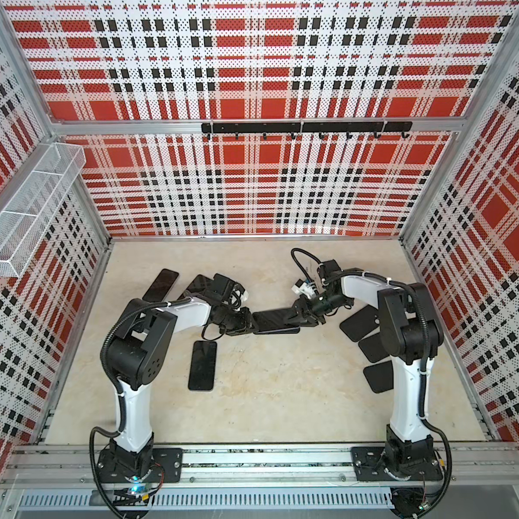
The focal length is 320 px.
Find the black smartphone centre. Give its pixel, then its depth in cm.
(201, 377), 88.3 cm
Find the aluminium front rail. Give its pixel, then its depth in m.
(245, 477), 0.741 m
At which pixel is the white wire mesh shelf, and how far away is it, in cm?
(5, 249), 69.2 cm
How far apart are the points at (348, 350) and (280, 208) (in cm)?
56.4
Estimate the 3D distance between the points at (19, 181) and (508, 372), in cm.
130.5
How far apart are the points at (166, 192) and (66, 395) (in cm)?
70.2
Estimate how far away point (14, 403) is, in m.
0.778
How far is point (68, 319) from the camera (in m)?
1.032
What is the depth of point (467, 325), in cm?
94.3
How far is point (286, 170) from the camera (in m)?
1.067
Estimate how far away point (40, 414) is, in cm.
87.1
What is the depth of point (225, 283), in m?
0.821
